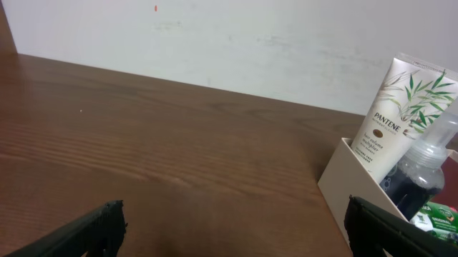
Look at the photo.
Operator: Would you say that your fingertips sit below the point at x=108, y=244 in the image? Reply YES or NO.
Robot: NO
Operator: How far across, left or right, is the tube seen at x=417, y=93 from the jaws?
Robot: right: 7.5 in
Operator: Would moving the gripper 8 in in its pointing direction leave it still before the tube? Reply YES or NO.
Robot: NO
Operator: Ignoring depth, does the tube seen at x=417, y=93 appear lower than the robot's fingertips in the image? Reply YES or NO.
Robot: NO
